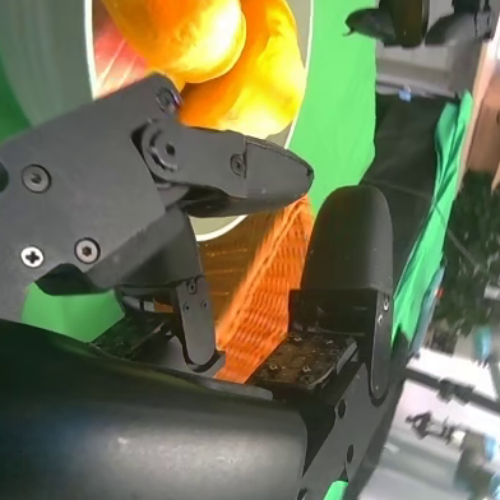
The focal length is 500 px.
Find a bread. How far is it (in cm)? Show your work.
Position in the image: (205, 47)
Opposite edges: (126, 42), (244, 42)
Size in the image = 244 - 126 = 118 px
Physical size: about 5.4 cm
Depth = focal length * physical size / size in the image = 500 * 5.4 / 118 = 22.9 cm
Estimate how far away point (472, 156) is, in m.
2.26
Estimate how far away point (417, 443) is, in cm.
160.2
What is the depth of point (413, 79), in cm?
210.1
